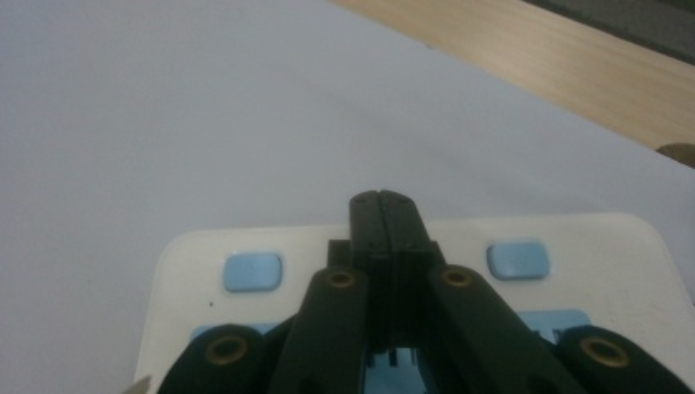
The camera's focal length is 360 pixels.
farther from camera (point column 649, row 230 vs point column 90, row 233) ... point column 90, row 233
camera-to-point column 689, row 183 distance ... 6.2 inches
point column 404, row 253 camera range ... 3.0 inches
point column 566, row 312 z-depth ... 4.2 inches
